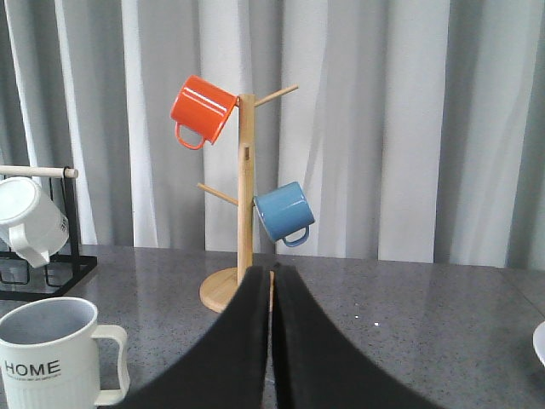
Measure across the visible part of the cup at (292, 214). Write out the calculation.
Real size ~ 6.6 cm
Opposite edges: (264, 225), (309, 208)
Size in pixels = sqrt((309 - 264)**2 + (225 - 208)**2) = 48 px
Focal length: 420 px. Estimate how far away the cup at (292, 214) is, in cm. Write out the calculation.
Distance from the camera = focal length * real size / size in pixels = 420 * 6.6 / 48 = 57.8 cm
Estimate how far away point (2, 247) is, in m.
0.74
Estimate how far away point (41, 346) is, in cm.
34.0
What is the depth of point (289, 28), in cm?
66.3
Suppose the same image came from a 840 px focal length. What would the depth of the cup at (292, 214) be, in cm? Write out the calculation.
Distance from the camera = focal length * real size / size in pixels = 840 * 6.6 / 48 = 115.5 cm
